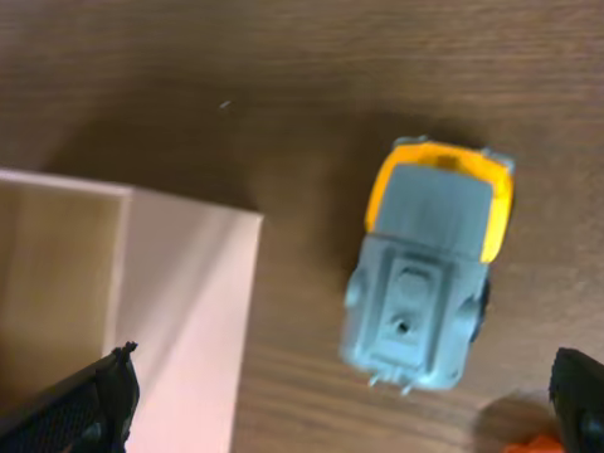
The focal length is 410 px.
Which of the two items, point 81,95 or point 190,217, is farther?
point 81,95

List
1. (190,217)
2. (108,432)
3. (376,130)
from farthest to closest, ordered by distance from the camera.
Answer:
(376,130) → (190,217) → (108,432)

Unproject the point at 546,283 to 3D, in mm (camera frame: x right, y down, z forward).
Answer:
(119, 28, 189)

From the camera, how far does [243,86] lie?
0.818 feet

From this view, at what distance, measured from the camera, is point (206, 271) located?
0.194 m

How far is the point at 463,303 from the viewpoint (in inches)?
5.49

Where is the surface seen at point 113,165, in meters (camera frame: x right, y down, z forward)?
(-0.123, -0.040, 0.277)

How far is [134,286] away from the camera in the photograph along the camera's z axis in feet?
0.502

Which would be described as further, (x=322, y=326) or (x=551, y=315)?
(x=322, y=326)

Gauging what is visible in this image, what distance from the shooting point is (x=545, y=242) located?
0.190 m

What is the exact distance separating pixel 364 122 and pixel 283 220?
0.233 feet

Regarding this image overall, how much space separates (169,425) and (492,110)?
21.1 centimetres

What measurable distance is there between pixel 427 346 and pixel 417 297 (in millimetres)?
18

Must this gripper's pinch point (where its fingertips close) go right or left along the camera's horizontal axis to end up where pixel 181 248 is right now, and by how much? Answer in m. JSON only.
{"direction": "left", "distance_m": 0.057}

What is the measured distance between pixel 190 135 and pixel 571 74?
0.704 feet

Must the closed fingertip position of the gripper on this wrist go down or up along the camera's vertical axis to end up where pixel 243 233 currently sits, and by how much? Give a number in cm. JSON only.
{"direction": "up", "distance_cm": 3.1}

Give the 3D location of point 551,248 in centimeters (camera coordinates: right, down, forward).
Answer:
(12.1, 1.1, 18.9)

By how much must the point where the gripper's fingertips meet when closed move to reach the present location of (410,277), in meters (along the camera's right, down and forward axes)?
(0.032, -0.016, 0.049)

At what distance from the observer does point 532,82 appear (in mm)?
196

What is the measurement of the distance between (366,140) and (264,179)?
63 millimetres

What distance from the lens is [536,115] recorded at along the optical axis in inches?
7.66

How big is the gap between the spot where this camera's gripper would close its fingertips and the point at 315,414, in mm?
145

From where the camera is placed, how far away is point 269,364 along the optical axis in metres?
0.233

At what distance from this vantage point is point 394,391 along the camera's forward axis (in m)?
0.210

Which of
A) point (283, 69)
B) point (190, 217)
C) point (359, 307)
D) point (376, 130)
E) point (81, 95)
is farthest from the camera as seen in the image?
point (81, 95)

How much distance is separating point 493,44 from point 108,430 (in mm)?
227

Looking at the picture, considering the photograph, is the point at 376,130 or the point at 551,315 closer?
the point at 551,315
